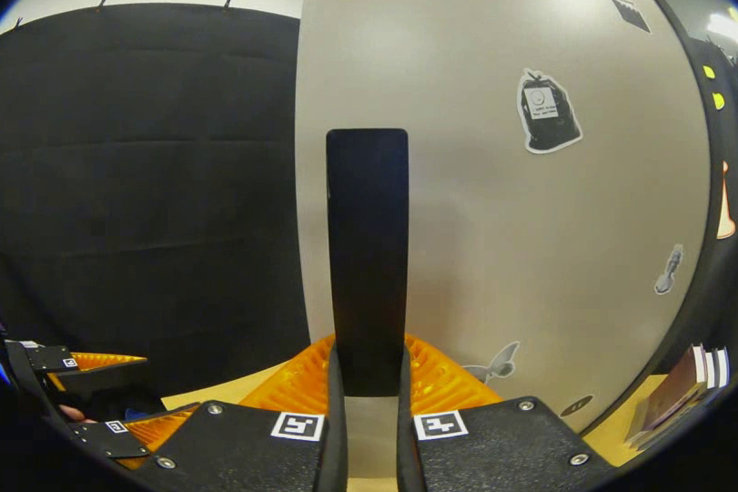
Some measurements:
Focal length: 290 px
The black vertical handle less wide than 0.77 in? Return JSON. -> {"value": false}
What is the depth value of the black vertical handle? I need it in inches. Return JSON. -> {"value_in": 4.4}
